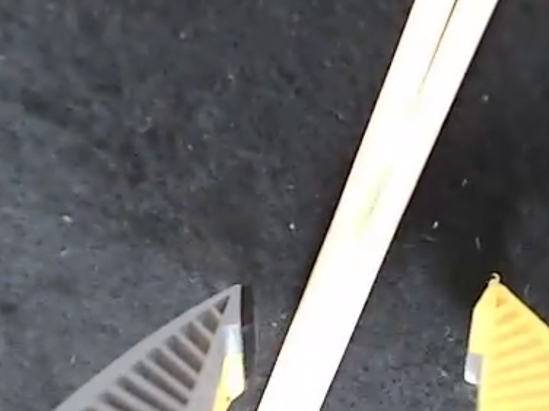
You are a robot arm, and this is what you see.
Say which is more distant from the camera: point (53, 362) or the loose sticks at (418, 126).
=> Point (53, 362).
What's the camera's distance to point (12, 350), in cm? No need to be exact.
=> 14 centimetres.
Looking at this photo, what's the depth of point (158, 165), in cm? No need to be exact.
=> 12 centimetres.
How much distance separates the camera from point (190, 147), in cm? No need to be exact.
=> 12 centimetres.
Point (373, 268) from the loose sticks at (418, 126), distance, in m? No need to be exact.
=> 0.03 metres.
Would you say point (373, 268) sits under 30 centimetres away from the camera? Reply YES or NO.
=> YES.
